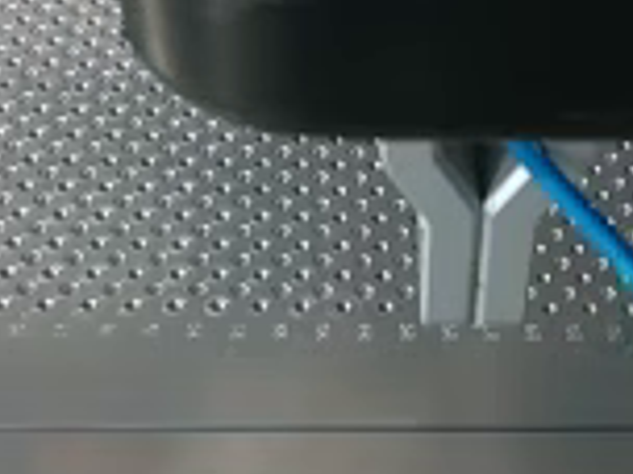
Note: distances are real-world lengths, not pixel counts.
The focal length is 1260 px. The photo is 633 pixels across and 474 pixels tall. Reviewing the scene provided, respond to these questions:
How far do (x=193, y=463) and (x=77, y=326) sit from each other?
94 mm

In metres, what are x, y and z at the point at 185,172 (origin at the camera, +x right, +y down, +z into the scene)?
(-0.068, -0.034, 0.665)

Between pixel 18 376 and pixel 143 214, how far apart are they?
113 mm

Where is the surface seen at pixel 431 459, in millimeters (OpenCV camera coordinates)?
(49, 96, 544)

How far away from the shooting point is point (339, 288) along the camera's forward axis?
0.61 m

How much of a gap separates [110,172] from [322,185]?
110mm

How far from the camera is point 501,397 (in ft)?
1.86

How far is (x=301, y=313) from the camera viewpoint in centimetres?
59.9

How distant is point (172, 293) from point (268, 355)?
0.06 m

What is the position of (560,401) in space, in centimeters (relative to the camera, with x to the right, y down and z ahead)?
(11.0, 7.5, 56.8)

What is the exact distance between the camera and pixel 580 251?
25.03 inches

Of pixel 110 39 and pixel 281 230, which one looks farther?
pixel 110 39

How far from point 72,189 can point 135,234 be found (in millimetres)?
47

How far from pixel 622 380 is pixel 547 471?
66 millimetres

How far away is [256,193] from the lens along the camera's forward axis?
0.66 metres

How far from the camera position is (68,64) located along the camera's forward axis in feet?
2.37

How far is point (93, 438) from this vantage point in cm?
54.6

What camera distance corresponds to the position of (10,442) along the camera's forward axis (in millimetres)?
543

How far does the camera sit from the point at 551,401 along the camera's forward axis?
1.864ft
